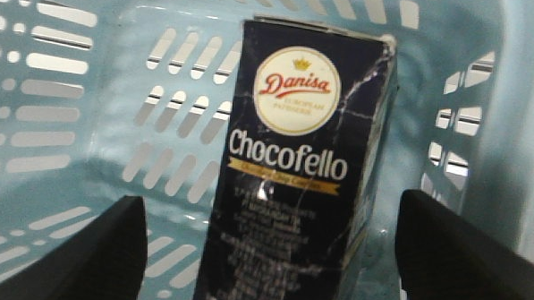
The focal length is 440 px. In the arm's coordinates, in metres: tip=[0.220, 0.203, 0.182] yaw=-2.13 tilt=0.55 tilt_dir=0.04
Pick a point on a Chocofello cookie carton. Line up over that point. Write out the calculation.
Chocofello cookie carton: pixel (297, 183)
Going straight down, the gripper lands at: (269, 227)
Offset right in the image: about 0.010 m
Offset up in the image: about 0.013 m
Image right, in the arm's axes = (cos(yaw), sin(yaw)) = (cos(-2.13), sin(-2.13)) = (-0.531, -0.848)
Image up, in the arm's axes = (-sin(yaw), cos(yaw)) = (0.848, -0.531)
Move = offset right * image right + offset up * image up = 0.010 * (-0.531, -0.848) + 0.013 * (0.848, -0.531) = (0.006, -0.015) m
Goal = tip + move = (0.220, 0.203) + (0.006, -0.015) = (0.226, 0.188) m
Distance to move = sqrt(0.006^2 + (-0.015)^2) = 0.016 m
Lined up before the move (within 0.02 m)? 0.016 < 0.02, so yes
